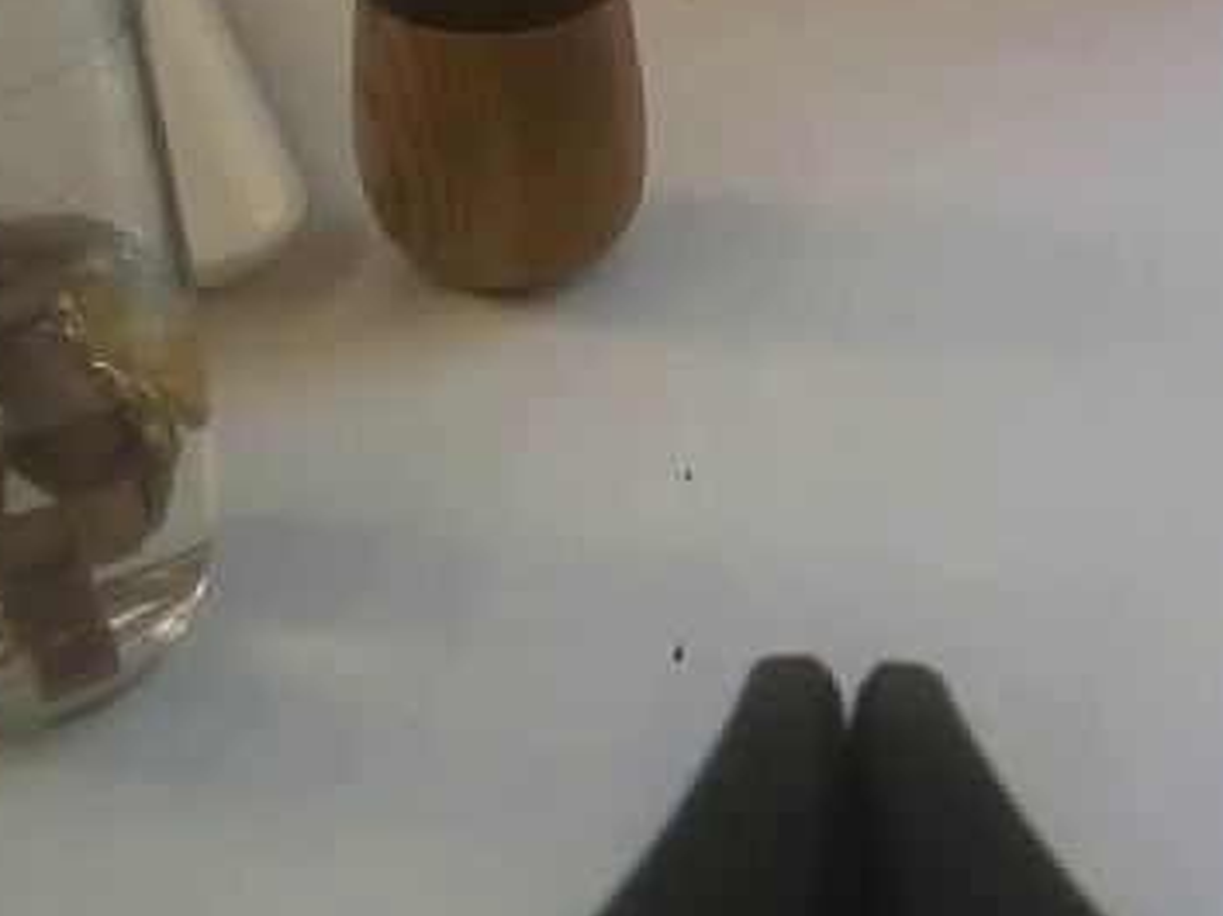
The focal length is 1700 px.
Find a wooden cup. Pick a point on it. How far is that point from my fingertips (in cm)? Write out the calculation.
Where the fingertips would meet: pixel (850, 857), depth ≈ 12.0 cm
Wooden cup: pixel (499, 57), depth ≈ 41.2 cm
Ahead = object depth - fingertip depth = 41.2 - 12.0 = 29.2 cm
Right of the fingertips ≈ -8.1 cm
Down from the fingertips ≈ -11.1 cm
Straight-line distance = √(ahead² + right² + down²) = √(29.2² + (-8.1)² + (-11.1)²) = 32.3 cm
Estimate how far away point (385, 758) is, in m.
0.330
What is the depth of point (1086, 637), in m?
0.365
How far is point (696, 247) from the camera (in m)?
0.489
